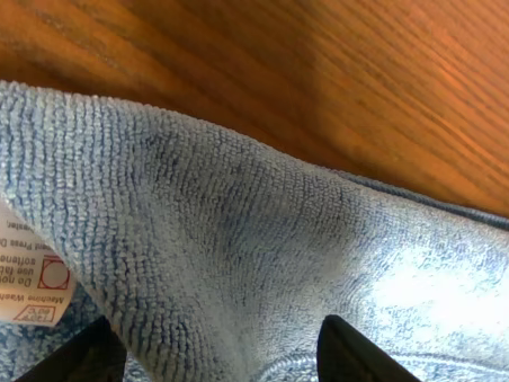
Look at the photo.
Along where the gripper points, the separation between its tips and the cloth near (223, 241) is 2.1cm.
